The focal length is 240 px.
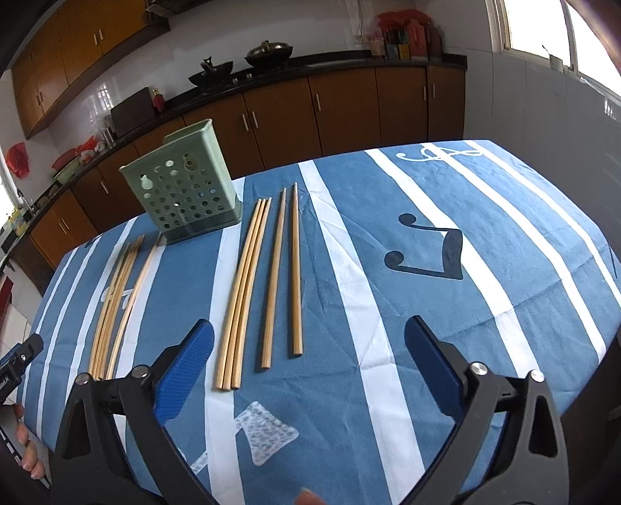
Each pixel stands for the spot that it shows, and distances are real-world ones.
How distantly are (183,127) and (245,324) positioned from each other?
1.362 metres

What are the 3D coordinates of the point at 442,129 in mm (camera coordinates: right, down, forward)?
(949, -879, 1368)

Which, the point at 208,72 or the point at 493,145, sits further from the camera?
the point at 208,72

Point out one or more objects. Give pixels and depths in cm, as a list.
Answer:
- holder [184, 194]: 26.9 cm

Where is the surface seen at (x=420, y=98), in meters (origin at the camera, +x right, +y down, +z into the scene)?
(0.713, -0.993, 1.194)

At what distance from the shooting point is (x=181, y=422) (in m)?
0.141

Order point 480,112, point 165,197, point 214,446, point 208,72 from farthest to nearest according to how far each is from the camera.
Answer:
point 480,112 > point 208,72 > point 165,197 > point 214,446

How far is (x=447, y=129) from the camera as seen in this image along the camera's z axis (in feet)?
4.495

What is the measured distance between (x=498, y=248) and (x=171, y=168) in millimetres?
388

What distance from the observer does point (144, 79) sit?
3.747 feet

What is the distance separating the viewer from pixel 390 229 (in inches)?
10.14

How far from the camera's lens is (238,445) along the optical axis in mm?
128

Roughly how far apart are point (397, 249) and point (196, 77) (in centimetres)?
153.7

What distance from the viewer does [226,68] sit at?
3.558 ft

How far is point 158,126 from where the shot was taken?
104.4cm

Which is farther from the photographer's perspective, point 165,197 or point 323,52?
point 323,52

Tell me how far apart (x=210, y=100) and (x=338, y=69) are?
722 mm

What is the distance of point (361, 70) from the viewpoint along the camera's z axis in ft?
3.463
